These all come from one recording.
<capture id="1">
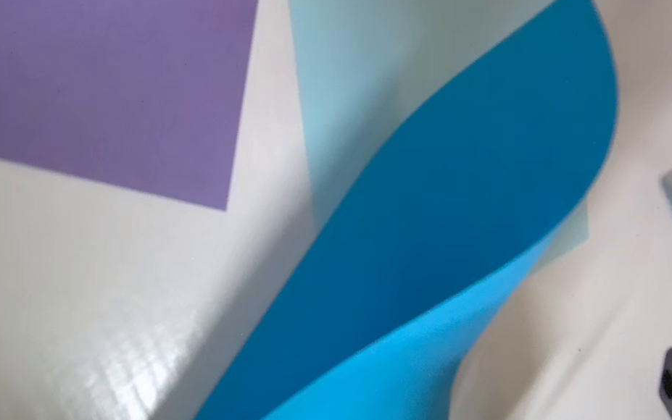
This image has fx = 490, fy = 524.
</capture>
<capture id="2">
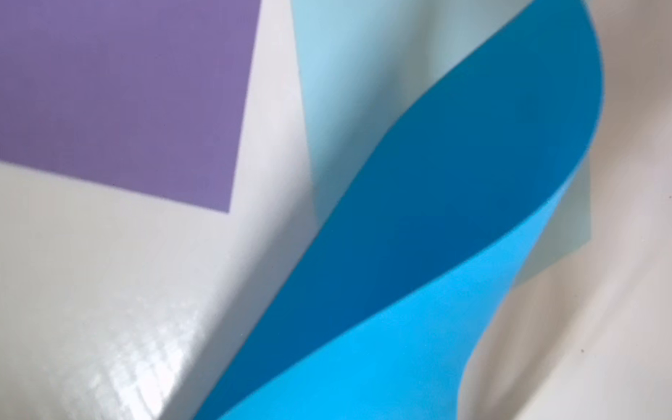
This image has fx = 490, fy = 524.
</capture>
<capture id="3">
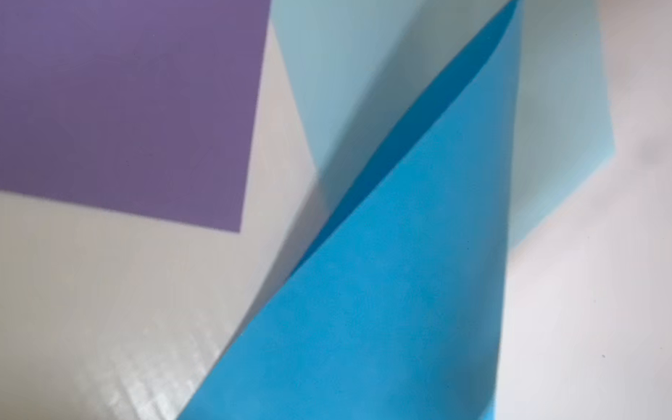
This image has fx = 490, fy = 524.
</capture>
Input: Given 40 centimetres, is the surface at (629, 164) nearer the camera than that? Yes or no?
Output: yes
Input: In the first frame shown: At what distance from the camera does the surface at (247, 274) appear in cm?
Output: Around 9.3 centimetres.
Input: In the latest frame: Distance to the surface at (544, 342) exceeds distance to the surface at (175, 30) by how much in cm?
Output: The surface at (544, 342) is farther by 10.6 centimetres.
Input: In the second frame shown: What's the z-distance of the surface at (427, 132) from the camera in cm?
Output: It's 11.5 centimetres away.
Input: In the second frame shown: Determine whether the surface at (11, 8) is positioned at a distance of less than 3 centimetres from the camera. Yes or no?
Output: no
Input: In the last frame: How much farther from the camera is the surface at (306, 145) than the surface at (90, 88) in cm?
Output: I'd say 3.2 centimetres.
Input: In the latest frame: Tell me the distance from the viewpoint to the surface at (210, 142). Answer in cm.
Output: Estimated at 8.4 centimetres.
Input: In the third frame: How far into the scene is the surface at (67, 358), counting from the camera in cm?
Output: It's about 7.0 centimetres away.
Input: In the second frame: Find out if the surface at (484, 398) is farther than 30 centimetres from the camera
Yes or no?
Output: no
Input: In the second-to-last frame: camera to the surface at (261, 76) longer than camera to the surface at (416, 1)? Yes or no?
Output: no
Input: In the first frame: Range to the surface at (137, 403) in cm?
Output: Its depth is about 7.7 centimetres.
